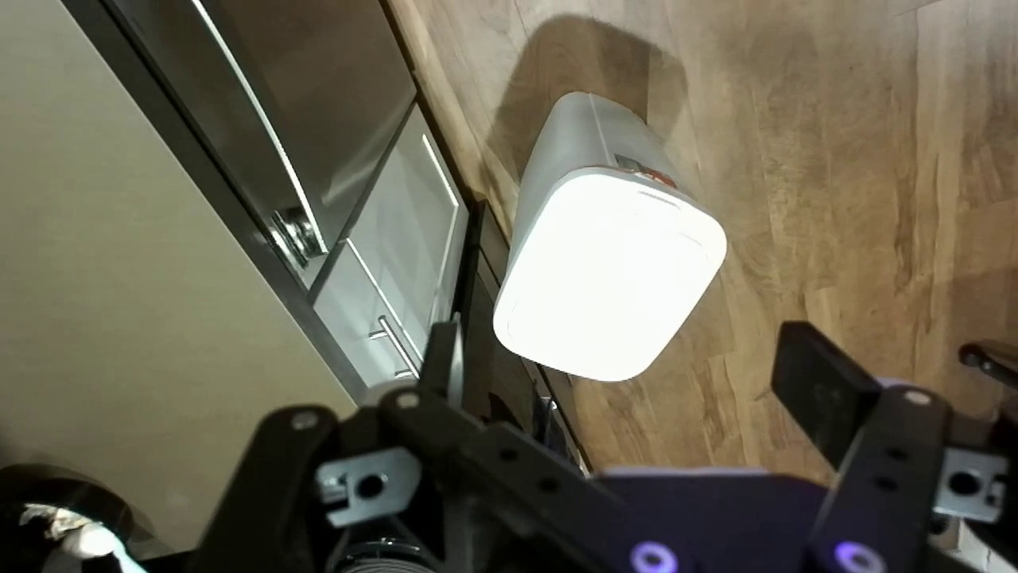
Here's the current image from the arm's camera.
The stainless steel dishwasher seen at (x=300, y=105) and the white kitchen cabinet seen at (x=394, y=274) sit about 11.2 in from each other.
